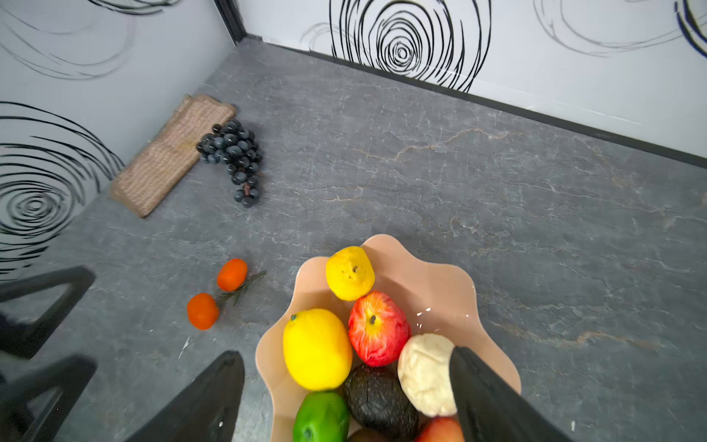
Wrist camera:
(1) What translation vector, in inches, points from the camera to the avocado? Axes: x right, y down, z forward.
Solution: (1.3, 6.3, 9.3)
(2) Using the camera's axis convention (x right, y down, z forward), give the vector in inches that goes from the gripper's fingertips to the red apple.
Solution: (1.3, 2.2, 6.0)
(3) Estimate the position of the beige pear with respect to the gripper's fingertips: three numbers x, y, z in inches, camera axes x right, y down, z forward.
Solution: (2.8, 3.1, 5.0)
